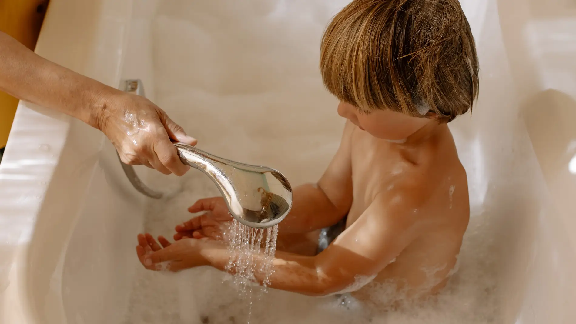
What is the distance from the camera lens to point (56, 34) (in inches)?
34.2

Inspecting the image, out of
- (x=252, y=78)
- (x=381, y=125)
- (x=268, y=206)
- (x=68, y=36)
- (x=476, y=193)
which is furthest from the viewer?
(x=252, y=78)

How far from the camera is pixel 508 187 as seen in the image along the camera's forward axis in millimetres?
911

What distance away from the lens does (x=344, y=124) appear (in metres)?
1.36

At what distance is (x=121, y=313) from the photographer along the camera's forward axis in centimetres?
92

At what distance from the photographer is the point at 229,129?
1.34m

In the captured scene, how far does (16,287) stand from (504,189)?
826mm

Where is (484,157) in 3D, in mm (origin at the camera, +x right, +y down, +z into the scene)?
(438, -11, 1087)

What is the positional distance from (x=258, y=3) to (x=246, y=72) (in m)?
0.24

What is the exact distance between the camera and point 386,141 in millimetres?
830

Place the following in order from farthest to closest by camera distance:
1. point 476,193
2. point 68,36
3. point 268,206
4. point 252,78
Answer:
point 252,78 > point 476,193 > point 68,36 > point 268,206

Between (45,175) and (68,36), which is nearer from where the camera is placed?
(45,175)

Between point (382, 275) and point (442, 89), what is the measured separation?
38cm

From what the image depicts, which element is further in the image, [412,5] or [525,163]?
[525,163]

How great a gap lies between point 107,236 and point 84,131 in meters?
0.21

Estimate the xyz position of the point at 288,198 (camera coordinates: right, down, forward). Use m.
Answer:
(0.00, 0.05, 0.64)

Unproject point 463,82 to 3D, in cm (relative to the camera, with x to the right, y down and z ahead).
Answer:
(25, -11, 68)

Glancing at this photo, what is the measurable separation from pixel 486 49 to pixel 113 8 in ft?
2.60

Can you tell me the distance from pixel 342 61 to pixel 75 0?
1.80 ft

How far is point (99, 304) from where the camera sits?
0.83 meters

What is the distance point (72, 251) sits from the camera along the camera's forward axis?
740mm

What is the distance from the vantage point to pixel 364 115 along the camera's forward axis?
2.40 feet

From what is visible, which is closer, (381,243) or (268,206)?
(268,206)
